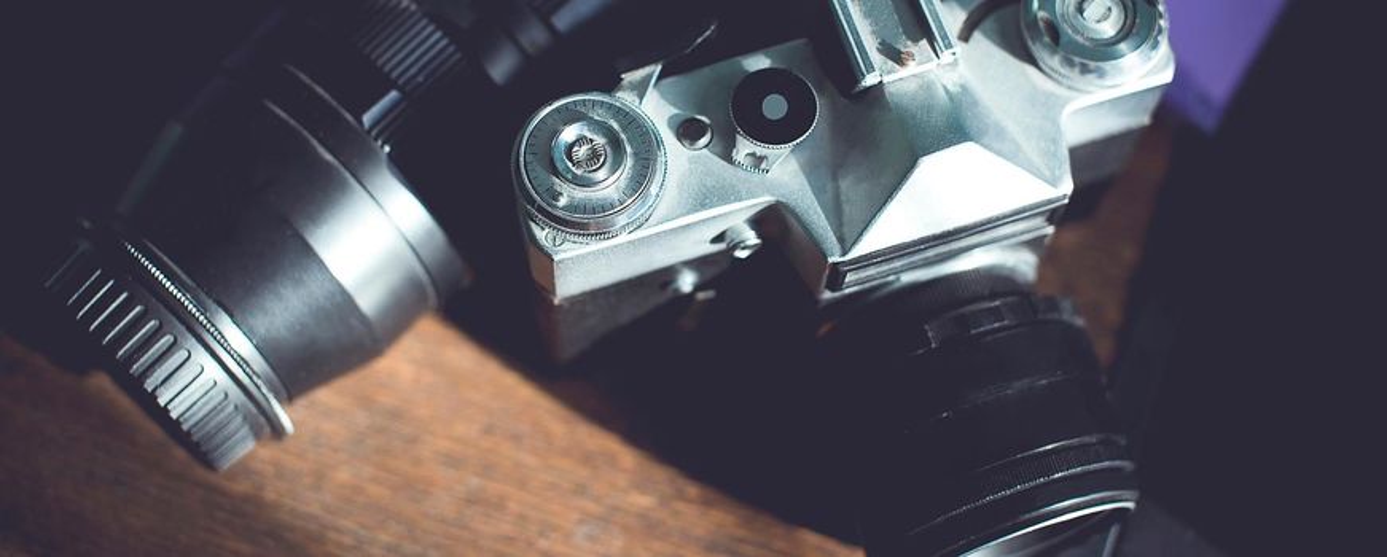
1. Quick one: depth of the lens mount ring @ x=168, y=347? Round it.
43 centimetres
2. The knurled metal dial @ x=589, y=166 — depth? Round it.
41 centimetres
3. Estimate how far from the lens the point at x=844, y=91 is. Round it.
42 centimetres
4. Tell me whether the point at x=317, y=242 is closer to the camera than the point at x=1180, y=228.
yes
5. Length of the straight line joining the knurled metal dial @ x=589, y=166 and the lens mount ring @ x=168, y=347? Round it.
10 centimetres
